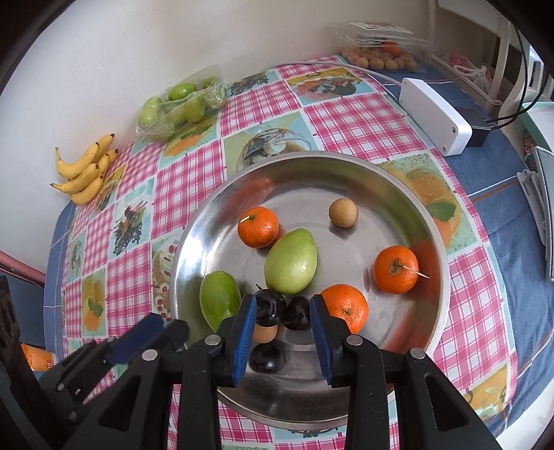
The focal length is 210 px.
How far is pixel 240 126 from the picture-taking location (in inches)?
10.73

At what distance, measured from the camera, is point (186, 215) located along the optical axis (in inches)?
9.67

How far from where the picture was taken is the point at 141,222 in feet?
0.89

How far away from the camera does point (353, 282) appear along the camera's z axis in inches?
6.68

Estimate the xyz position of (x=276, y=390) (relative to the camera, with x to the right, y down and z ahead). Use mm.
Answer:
(-4, 123, 149)

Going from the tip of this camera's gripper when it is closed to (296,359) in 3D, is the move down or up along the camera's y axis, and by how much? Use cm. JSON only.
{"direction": "down", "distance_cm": 6.1}

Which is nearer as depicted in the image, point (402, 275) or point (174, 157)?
point (402, 275)

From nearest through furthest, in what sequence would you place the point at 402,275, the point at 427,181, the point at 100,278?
the point at 402,275 < the point at 427,181 < the point at 100,278

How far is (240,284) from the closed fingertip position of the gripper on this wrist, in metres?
0.08

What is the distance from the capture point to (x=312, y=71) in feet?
0.97

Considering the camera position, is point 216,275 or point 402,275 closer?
point 402,275

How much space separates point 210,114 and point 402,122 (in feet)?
1.00

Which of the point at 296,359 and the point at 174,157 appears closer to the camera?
the point at 296,359

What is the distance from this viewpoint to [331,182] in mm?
193

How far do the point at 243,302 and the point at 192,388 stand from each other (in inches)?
2.48

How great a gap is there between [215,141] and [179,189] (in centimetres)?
8.9

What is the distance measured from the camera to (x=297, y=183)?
0.20 meters

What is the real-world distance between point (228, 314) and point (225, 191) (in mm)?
115

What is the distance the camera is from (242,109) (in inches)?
11.46

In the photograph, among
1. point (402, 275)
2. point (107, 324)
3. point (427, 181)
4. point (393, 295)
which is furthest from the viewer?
point (107, 324)

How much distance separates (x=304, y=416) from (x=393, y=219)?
0.575 feet

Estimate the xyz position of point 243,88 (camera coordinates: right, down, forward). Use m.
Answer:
(-0.072, -0.299, 0.325)

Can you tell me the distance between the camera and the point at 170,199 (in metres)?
0.27

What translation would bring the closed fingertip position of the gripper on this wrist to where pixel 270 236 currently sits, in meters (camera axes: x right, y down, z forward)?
(-0.010, -0.043, 0.053)

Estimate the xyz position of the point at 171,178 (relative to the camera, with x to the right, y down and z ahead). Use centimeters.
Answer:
(-16.5, -9.9, 28.0)

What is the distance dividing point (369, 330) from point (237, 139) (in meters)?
0.28

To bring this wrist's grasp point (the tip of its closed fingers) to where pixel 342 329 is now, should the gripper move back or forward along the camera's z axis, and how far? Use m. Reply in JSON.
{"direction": "back", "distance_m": 0.040}
